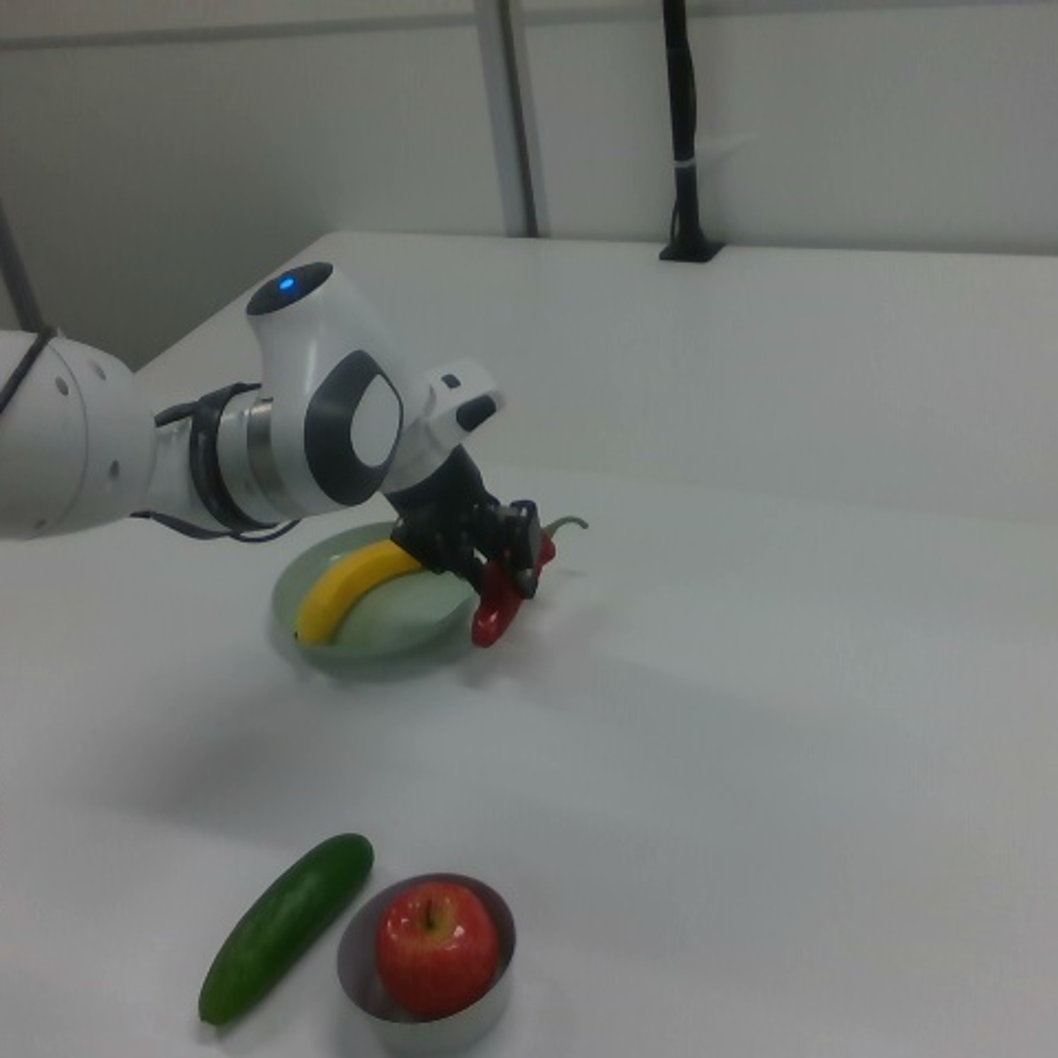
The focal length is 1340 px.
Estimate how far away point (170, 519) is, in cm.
94.3
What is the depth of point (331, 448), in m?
0.887
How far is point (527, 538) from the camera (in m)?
1.077
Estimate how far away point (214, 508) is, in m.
0.932
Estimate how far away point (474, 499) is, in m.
1.062
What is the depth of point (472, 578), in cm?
115.3
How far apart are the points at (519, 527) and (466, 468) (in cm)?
6.4
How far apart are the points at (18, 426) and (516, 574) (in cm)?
54.7
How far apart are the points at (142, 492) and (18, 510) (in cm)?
8.4
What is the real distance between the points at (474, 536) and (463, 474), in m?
0.061
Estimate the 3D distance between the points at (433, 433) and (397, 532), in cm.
15.2
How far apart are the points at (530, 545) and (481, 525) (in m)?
0.042
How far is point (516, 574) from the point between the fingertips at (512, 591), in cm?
4.4
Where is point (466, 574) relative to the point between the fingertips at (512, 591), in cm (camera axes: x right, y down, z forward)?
-4.0, -1.6, -1.3
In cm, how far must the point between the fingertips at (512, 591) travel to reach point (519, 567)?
5.5
